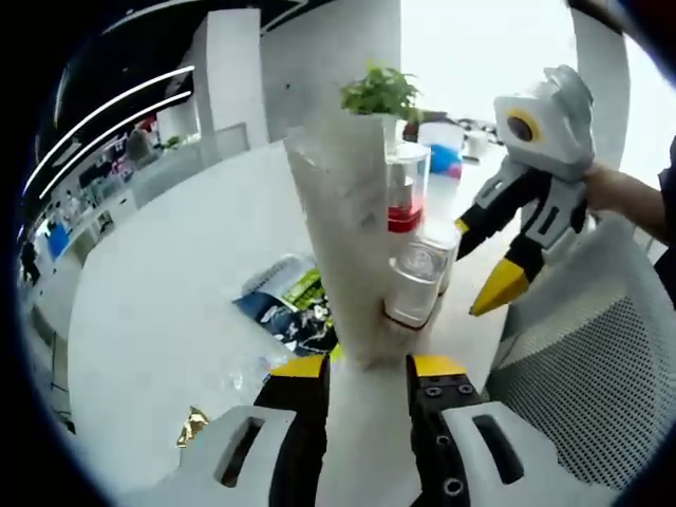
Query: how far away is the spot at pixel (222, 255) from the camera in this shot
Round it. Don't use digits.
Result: thirty-one centimetres
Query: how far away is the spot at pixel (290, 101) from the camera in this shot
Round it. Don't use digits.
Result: two hundred thirty-three centimetres
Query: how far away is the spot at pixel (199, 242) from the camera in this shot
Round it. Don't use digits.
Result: thirty-four centimetres
